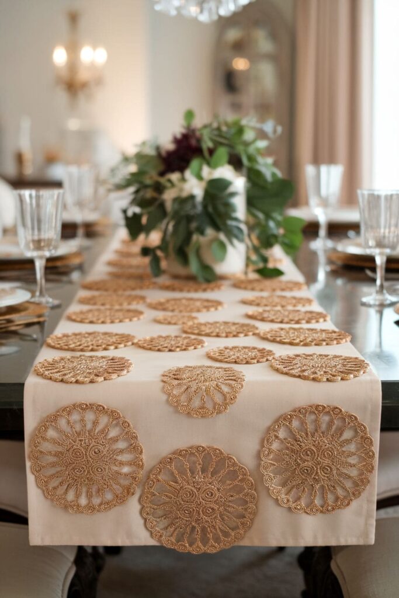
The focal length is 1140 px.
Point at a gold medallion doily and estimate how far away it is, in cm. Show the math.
Position in the image: (198, 500)
Edge pixels: (142, 509), (254, 493)
Size in the image = √((254 - 142)² + (509 - 493)²) = 113 px
Physical size ≈ 12.2 cm
Distance from the camera = focal length × physical size / size in the image = 1140 × 12.2 / 113 = 123.1 cm
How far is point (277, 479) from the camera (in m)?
1.220
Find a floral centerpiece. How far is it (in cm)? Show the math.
Position in the image: (210, 200)
Edge pixels: (117, 166), (300, 232)
Size in the image = √((300 - 117)² + (232 - 166)²) = 195 px
Physical size ≈ 30.9 cm
Distance from the camera = focal length × physical size / size in the image = 1140 × 30.9 / 195 = 180.6 cm
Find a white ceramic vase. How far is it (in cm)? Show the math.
Position in the image: (207, 241)
Edge pixels: (191, 277), (245, 180)
Size in the image = √((245 - 191)² + (277 - 180)²) = 111 px
Physical size ≈ 17.7 cm
Distance from the camera = focal length × physical size / size in the image = 1140 × 17.7 / 111 = 181.8 cm
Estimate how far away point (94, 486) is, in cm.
122.3
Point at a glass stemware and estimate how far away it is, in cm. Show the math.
Position in the image: (40, 230)
Edge pixels: (38, 189), (44, 303)
Size in the image = √((44 - 38)² + (303 - 189)²) = 114 px
Physical size ≈ 16.1 cm
Distance from the camera = focal length × physical size / size in the image = 1140 × 16.1 / 114 = 161.0 cm
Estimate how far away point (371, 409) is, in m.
1.216
